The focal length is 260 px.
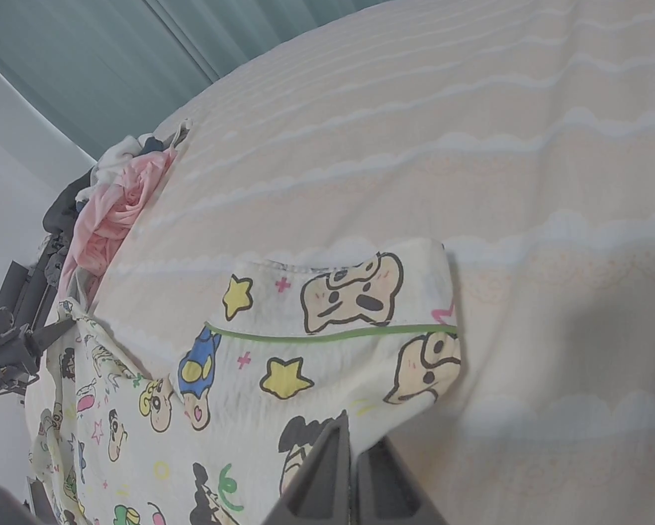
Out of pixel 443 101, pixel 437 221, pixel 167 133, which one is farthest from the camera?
pixel 167 133

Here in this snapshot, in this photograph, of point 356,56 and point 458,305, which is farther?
point 356,56

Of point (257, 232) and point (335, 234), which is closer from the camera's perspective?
point (335, 234)

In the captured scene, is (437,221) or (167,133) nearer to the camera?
(437,221)

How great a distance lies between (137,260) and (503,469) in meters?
0.414

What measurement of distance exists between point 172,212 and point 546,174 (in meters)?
0.395

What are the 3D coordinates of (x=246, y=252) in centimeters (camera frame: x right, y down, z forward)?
(-6.0, -0.8, 18.9)

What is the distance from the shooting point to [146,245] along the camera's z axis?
0.317 metres

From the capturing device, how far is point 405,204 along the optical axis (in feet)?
0.468

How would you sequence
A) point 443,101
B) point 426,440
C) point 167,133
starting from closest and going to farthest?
1. point 426,440
2. point 443,101
3. point 167,133

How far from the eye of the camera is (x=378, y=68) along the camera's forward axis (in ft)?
0.883

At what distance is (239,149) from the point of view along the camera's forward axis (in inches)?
12.39

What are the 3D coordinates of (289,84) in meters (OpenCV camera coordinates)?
(-0.067, -0.298, 0.389)

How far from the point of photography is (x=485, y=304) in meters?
0.093

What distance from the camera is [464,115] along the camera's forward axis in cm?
15.6

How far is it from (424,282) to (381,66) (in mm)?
303

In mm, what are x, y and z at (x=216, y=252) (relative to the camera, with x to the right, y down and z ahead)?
(-94, -9, 211)

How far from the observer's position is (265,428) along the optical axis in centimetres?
9.3

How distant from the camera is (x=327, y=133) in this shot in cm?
22.9

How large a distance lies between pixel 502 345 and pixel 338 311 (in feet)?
0.214

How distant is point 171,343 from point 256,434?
0.128m

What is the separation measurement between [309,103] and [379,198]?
21.5 centimetres

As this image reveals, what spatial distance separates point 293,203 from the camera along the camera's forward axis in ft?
0.634
